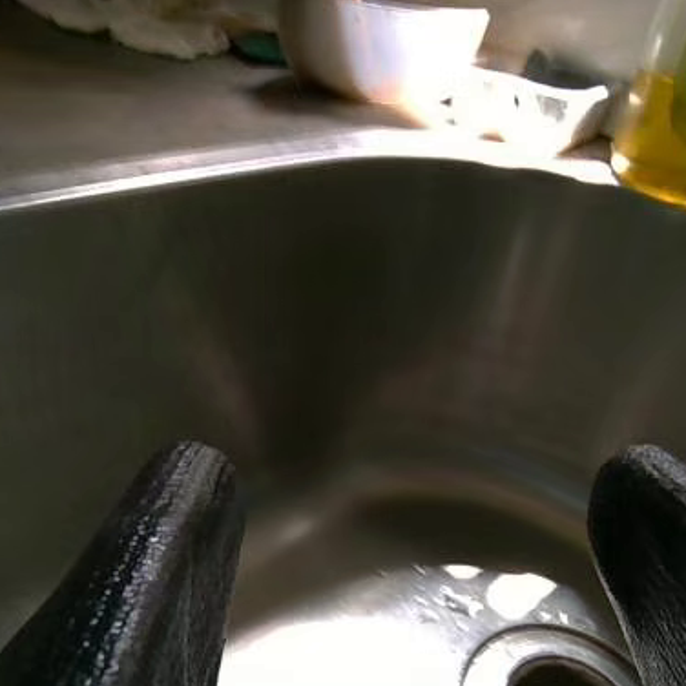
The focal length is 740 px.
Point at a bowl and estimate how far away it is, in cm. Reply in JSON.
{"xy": [371, 50], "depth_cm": 41.7}
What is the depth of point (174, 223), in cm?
29.8
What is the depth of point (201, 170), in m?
0.305
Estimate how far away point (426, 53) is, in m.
0.419
